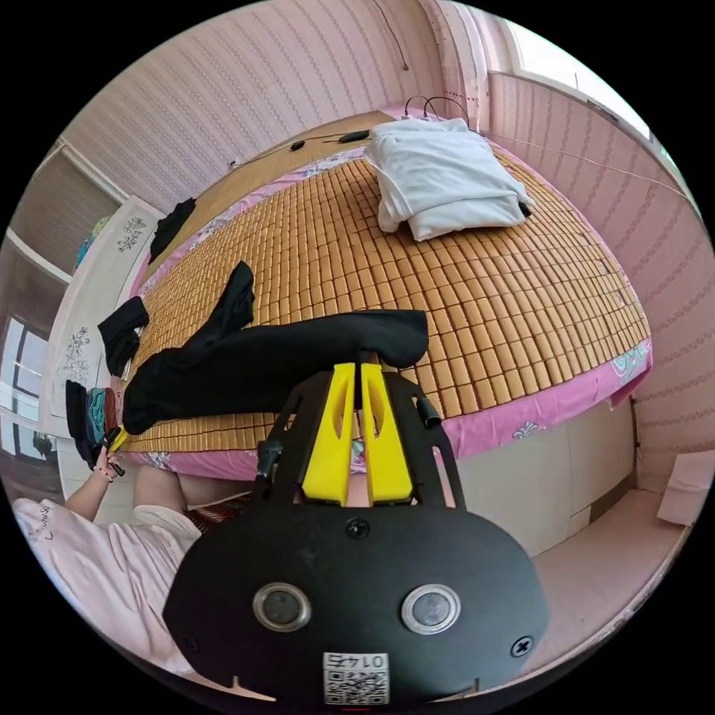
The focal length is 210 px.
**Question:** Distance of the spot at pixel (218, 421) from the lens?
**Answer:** 32.6 cm

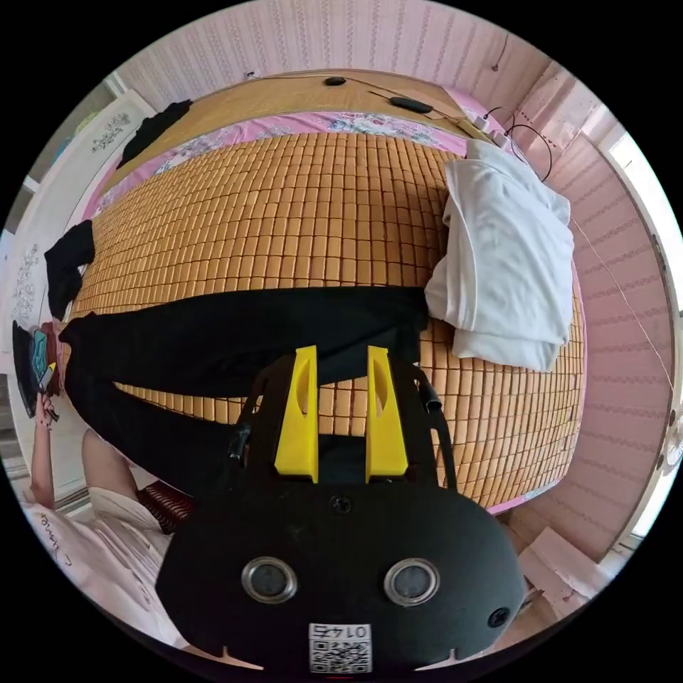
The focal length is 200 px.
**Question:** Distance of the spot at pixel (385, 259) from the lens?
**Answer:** 26.1 cm

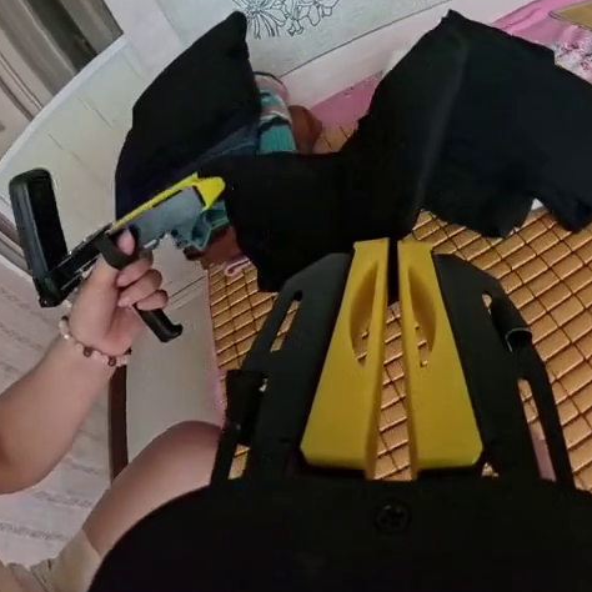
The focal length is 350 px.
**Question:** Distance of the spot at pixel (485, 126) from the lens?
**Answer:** 28.4 cm

